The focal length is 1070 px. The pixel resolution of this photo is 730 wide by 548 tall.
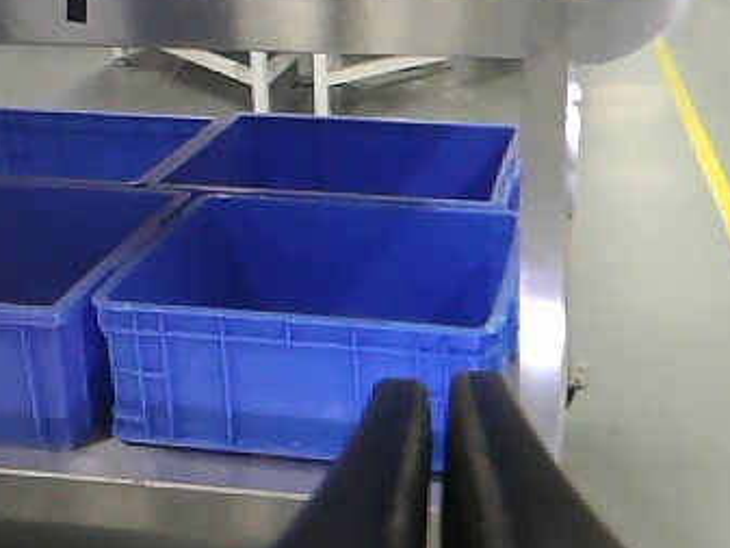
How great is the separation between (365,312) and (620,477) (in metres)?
0.592

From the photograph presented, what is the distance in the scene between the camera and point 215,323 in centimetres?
108.4

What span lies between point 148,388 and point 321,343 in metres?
0.201

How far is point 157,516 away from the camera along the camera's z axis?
1.096m

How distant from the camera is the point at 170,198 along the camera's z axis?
1.377 metres

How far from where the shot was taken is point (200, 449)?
115.1 centimetres

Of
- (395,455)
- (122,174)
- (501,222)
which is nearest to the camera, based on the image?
(395,455)

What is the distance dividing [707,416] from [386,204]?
2.802 feet

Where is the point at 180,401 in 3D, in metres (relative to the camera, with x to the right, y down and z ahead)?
(-0.187, 0.130, 1.137)

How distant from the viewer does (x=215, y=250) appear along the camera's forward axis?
137.0 centimetres

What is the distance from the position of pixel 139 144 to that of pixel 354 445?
1.615 m

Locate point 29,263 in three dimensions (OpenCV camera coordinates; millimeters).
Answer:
(-437, -17, 1454)

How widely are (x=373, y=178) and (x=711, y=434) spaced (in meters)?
0.746

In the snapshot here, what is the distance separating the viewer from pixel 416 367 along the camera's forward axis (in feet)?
3.441

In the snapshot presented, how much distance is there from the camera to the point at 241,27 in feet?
2.868

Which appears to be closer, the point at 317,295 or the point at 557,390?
the point at 557,390

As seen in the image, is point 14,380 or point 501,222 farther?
point 501,222

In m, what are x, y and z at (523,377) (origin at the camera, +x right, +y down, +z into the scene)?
(0.141, 0.092, 0.954)

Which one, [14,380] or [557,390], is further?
[14,380]

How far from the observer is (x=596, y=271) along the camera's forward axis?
2387 mm

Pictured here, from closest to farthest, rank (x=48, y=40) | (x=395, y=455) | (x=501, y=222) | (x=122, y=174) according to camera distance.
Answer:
(x=395, y=455), (x=48, y=40), (x=501, y=222), (x=122, y=174)

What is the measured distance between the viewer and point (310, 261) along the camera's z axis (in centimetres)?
137.2

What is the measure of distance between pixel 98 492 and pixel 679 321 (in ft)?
4.621
